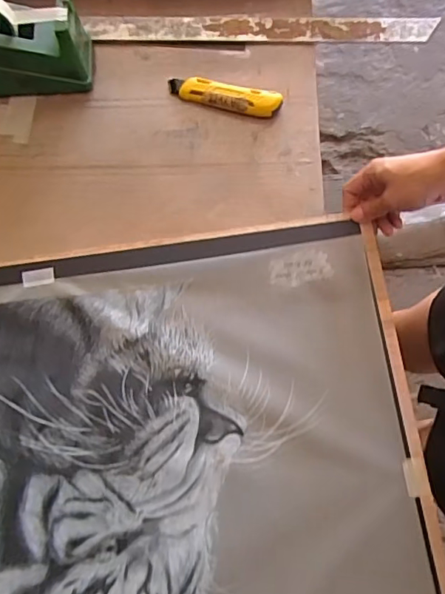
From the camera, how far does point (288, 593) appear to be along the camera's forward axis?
504 millimetres

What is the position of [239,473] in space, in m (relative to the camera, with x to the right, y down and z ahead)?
(0.019, 0.183, 0.536)

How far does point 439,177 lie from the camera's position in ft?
1.687

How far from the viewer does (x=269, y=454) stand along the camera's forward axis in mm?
540

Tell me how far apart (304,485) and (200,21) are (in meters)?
0.601

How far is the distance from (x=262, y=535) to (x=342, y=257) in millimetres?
307

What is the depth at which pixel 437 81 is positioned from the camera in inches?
61.73

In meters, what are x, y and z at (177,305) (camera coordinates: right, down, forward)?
(-0.049, 0.009, 0.587)

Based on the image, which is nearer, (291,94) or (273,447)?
(273,447)

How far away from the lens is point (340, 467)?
0.535 meters

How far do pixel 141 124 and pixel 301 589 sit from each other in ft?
1.839

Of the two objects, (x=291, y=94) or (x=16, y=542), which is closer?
(x=16, y=542)

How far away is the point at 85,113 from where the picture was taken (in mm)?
675

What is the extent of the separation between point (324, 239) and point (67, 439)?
0.355 meters

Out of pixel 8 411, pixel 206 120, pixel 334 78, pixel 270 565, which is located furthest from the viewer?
pixel 334 78

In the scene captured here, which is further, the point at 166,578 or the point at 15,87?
the point at 15,87

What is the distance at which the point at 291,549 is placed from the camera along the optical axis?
20.30 inches

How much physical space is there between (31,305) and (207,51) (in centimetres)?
40.5

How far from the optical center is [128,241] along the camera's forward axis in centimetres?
61.7

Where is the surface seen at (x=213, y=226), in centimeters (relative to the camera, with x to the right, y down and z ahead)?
(-0.9, -8.3, 61.5)

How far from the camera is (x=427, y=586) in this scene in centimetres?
49.6

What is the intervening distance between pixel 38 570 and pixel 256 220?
43.5cm

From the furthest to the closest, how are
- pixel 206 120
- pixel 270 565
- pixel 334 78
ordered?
1. pixel 334 78
2. pixel 206 120
3. pixel 270 565
